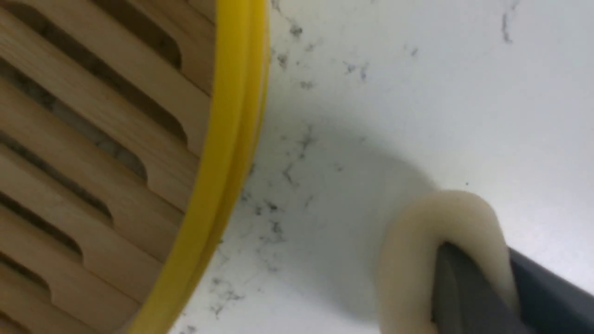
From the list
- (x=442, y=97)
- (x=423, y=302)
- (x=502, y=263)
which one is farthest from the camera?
(x=442, y=97)

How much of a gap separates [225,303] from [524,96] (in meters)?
0.121

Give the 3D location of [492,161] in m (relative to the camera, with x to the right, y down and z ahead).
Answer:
(0.063, -0.005, 0.142)

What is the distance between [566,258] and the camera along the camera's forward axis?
14.9cm

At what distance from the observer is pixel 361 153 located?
13.9 centimetres

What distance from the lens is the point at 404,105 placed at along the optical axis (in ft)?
0.452

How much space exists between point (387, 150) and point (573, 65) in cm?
6.8

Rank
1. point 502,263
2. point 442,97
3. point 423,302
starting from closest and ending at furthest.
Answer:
point 502,263 → point 423,302 → point 442,97

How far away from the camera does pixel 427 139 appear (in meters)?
0.140

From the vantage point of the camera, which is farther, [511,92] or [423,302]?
[511,92]

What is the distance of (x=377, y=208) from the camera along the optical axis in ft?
0.464

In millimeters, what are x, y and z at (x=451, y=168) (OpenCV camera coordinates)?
(49, -2, 141)

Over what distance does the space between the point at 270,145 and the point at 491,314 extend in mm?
81

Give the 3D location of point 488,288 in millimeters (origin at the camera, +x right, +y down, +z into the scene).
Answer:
(39, 24, 89)

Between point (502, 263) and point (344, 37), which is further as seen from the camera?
point (344, 37)

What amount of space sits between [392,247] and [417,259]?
11 millimetres

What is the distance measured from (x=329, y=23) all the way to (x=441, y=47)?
0.122 ft

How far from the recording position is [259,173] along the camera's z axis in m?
0.137

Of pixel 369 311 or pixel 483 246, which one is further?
pixel 369 311

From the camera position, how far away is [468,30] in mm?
136

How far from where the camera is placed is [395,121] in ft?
0.453

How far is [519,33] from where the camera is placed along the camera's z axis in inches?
5.43
